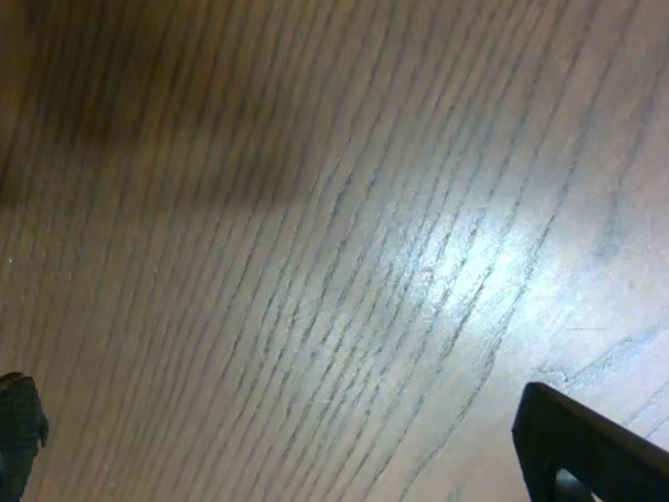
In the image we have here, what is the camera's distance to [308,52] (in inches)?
4.93

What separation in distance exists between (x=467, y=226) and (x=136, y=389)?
114 mm

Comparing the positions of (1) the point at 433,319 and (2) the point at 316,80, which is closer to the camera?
(2) the point at 316,80

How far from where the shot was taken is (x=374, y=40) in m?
0.13

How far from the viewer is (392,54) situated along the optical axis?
130 mm

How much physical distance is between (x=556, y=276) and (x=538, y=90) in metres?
0.06

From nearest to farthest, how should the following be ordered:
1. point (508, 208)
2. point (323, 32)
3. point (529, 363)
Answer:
1. point (323, 32)
2. point (508, 208)
3. point (529, 363)

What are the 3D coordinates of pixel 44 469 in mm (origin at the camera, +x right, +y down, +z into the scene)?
(-96, 73, 154)

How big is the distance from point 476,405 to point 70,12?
17.3 centimetres

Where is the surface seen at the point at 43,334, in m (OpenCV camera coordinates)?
(-0.086, 0.025, 0.137)

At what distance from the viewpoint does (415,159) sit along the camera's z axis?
143mm

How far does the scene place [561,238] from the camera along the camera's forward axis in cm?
16.3

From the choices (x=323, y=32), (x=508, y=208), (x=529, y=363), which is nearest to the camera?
(x=323, y=32)

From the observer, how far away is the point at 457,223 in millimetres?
153

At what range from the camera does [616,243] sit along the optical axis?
16.9cm

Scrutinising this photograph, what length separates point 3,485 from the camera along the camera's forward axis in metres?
0.08

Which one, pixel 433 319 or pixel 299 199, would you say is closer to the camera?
pixel 299 199

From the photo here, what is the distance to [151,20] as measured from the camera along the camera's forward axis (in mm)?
114

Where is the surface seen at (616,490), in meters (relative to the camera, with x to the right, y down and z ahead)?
(0.038, 0.033, 0.073)

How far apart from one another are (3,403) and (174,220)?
0.217 feet

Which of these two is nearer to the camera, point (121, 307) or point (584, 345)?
point (121, 307)

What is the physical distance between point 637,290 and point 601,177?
1.78 inches
